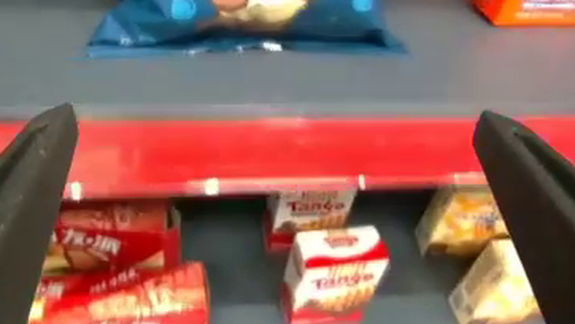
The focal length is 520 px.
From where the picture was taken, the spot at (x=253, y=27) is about three hundred forty-two millimetres away.
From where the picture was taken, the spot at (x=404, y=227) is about eight hundred two millimetres away.
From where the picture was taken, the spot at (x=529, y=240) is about one hundred six millimetres away.
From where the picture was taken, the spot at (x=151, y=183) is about three hundred four millimetres away.
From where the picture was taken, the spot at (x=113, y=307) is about five hundred forty-five millimetres away.
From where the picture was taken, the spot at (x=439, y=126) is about three hundred thirty-five millimetres away.
